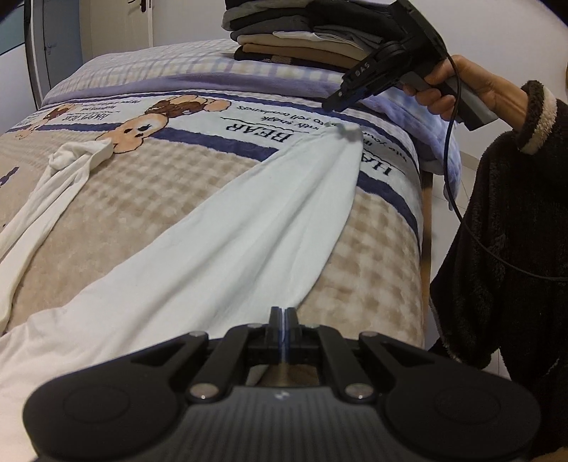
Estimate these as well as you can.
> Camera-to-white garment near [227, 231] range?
Approximately 20.3 cm.
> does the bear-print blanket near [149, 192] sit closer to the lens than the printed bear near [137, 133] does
Yes.
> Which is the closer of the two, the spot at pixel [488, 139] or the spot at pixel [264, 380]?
The spot at pixel [264, 380].
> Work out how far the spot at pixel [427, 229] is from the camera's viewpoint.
Approximately 43.1 cm.
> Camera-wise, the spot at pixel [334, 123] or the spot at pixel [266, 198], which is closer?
The spot at pixel [266, 198].
